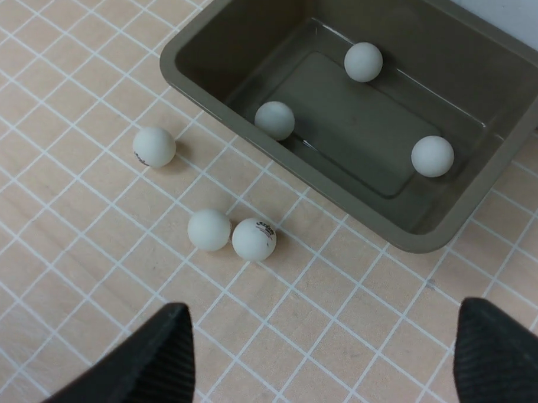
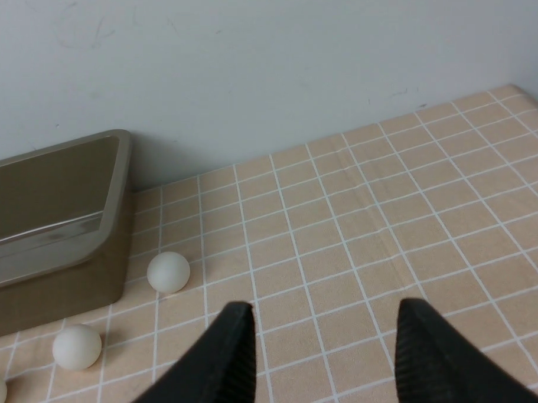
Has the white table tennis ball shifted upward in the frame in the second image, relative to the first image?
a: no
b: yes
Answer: a
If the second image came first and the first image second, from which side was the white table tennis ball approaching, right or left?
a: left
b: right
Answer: a
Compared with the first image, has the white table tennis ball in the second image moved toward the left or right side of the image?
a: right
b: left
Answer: b
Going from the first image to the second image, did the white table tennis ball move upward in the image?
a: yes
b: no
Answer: b
